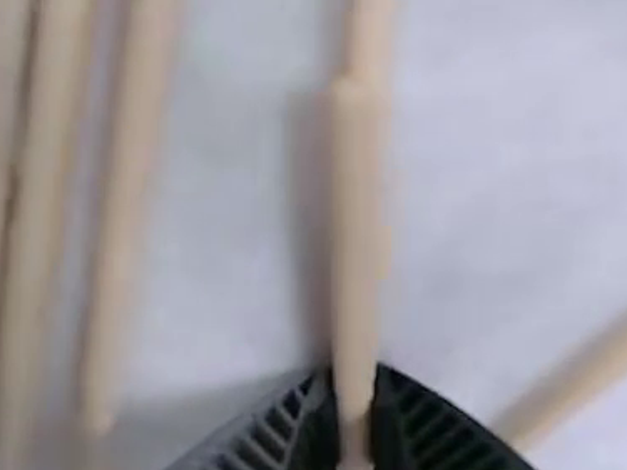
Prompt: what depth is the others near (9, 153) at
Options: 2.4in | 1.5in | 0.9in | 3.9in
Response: 3.9in

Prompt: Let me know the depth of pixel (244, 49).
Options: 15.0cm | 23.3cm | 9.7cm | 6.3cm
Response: 9.7cm

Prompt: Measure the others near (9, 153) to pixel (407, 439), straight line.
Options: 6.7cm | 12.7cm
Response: 6.7cm

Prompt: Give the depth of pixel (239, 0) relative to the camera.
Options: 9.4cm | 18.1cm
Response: 9.4cm

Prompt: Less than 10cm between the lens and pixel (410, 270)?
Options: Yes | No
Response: No

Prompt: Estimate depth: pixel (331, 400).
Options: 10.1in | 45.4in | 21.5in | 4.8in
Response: 4.8in

